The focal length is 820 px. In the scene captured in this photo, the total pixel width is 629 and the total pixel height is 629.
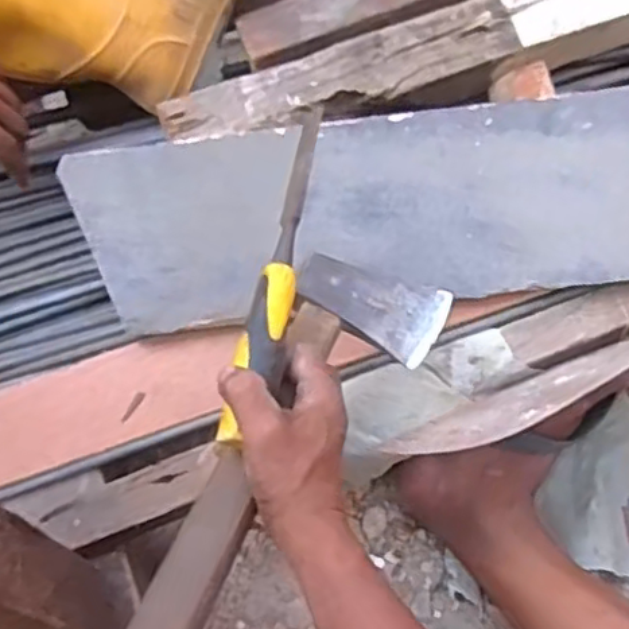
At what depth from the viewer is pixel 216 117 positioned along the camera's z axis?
0.70 metres

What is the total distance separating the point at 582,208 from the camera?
66.1cm

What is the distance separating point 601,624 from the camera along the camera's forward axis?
0.55 m

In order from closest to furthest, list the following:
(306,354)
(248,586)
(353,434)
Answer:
1. (306,354)
2. (353,434)
3. (248,586)

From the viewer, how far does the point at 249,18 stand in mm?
751

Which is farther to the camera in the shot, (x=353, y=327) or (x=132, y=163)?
(x=132, y=163)

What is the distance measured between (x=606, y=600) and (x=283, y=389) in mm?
273

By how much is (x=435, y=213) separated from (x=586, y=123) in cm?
14.2

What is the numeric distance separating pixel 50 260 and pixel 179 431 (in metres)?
0.20

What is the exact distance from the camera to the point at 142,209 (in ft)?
2.17

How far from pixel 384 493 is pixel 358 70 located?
0.37 metres

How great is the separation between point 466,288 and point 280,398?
8.24 inches

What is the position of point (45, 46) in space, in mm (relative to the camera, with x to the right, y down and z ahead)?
(-226, -225, 708)

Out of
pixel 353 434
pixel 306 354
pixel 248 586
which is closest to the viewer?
pixel 306 354

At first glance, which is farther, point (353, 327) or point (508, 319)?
point (508, 319)

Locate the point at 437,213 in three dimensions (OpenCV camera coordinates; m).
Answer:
(0.100, -0.081, 0.666)

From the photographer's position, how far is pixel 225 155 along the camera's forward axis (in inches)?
26.36

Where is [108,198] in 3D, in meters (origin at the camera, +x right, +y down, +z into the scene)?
(-0.164, -0.092, 0.661)

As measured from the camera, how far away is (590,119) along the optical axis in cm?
66.5

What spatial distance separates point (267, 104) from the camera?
27.77 inches

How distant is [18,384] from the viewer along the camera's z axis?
67.4 cm

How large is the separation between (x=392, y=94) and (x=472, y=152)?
90mm
